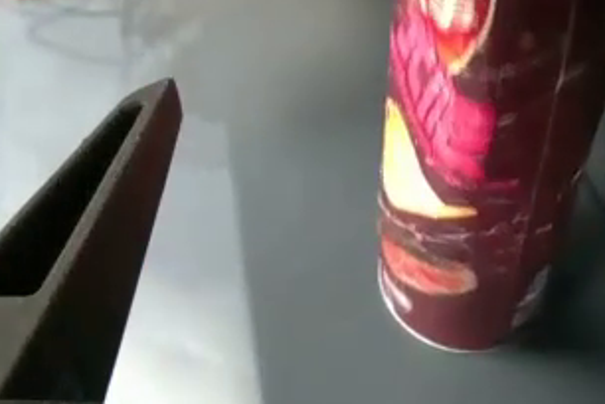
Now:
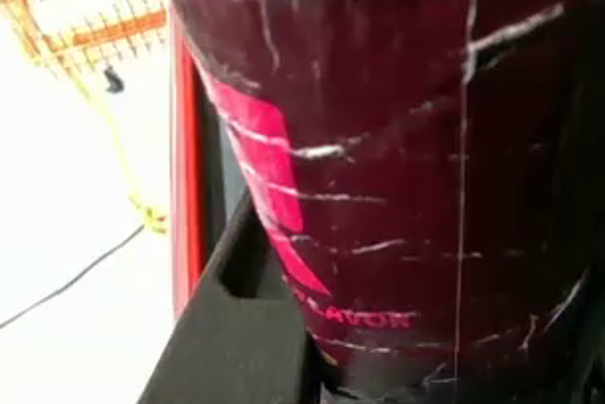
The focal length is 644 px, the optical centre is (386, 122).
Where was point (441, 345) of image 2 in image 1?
on the gripper
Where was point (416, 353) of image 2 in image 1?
on the gripper
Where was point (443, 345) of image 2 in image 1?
on the gripper
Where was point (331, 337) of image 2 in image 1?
on the gripper
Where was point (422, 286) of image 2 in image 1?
on the gripper
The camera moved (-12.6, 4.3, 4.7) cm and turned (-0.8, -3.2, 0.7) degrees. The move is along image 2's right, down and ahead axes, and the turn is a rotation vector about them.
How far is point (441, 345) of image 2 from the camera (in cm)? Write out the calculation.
Match in image 1: it moves with the camera, so can't triangulate
Depth by eye ≈ 7.7 cm
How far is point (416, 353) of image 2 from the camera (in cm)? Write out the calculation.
Match in image 1: it moves with the camera, so can't triangulate
Depth by eye ≈ 7.8 cm
